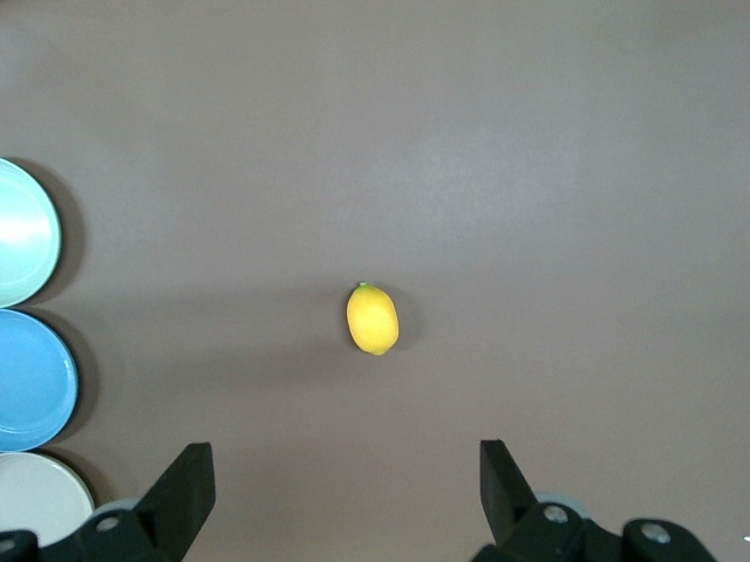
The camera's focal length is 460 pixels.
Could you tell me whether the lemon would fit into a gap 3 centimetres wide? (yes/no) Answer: no
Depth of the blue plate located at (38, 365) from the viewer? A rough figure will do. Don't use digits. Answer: sixty-two centimetres
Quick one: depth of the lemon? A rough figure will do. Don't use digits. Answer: fifty-six centimetres
